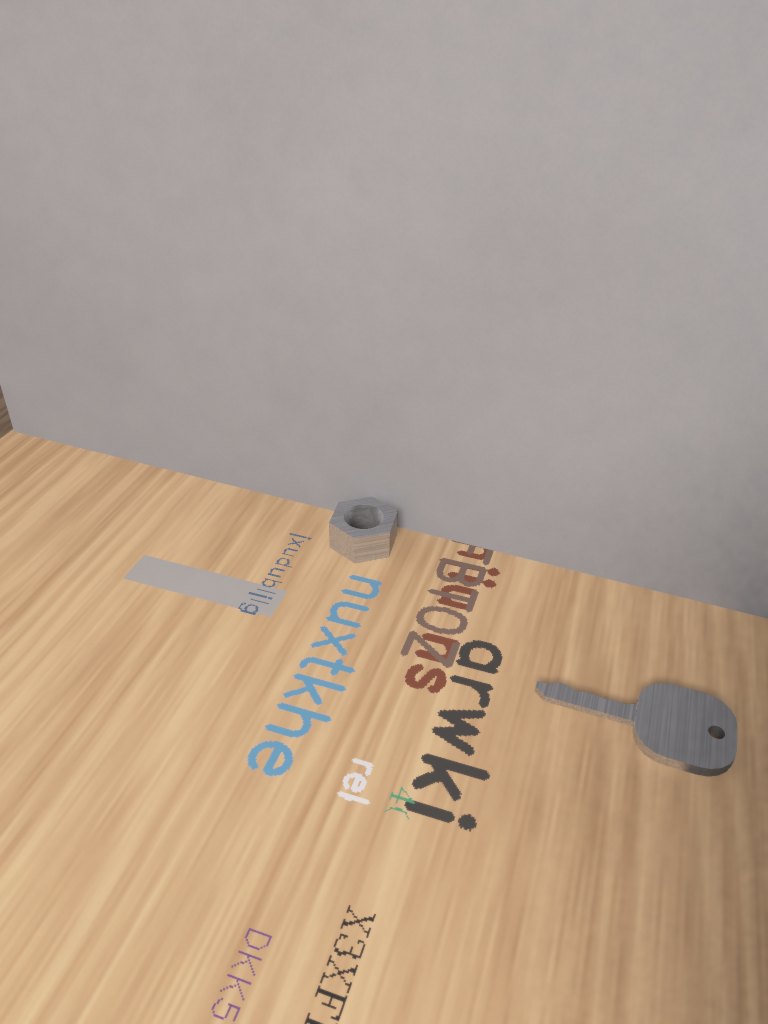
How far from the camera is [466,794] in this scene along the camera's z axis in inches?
7.41

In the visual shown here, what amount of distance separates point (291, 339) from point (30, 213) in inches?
3.55

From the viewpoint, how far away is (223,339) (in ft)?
0.820

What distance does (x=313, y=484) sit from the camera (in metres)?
0.270

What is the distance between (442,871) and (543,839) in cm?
2.4

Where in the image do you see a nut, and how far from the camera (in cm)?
(363,540), 24.7 cm

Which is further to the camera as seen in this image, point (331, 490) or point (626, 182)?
point (331, 490)

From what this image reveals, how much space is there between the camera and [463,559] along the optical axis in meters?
0.255

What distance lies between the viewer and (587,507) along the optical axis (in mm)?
237

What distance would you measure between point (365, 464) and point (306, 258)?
6.6 centimetres

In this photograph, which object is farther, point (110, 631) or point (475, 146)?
point (110, 631)

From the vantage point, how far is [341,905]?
0.167m

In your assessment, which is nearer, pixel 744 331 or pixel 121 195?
pixel 744 331

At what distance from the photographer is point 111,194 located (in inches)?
9.26

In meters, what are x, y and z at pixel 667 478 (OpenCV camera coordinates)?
(0.077, -0.009, 0.223)

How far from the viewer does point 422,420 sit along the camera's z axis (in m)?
0.241

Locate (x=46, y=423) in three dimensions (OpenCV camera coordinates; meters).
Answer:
(-0.124, -0.032, 0.300)

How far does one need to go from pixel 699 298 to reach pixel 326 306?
0.098 m
